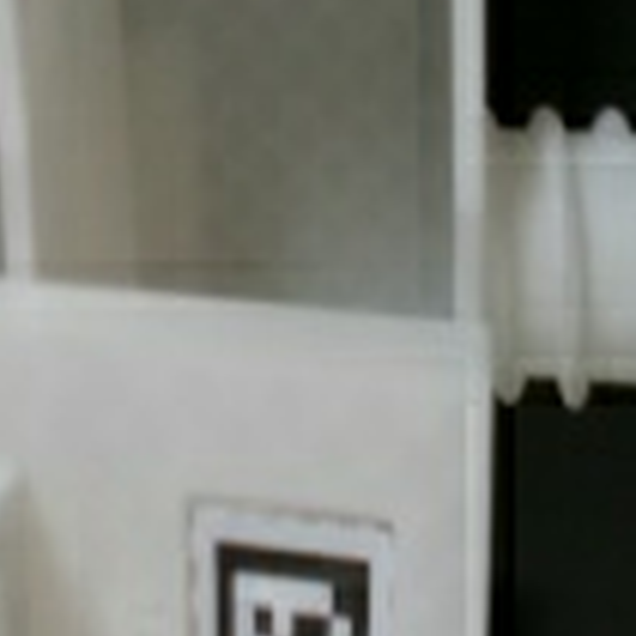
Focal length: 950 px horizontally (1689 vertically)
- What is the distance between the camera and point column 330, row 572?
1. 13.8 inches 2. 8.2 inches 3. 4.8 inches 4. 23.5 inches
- 3
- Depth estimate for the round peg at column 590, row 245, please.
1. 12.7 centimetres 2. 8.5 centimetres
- 1
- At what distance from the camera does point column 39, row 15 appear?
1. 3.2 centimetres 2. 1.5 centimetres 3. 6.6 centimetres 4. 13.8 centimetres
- 4
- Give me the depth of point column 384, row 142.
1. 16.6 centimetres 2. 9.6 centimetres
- 1
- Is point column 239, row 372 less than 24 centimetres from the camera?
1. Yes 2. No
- 1
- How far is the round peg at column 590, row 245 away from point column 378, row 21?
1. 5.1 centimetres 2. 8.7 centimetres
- 1
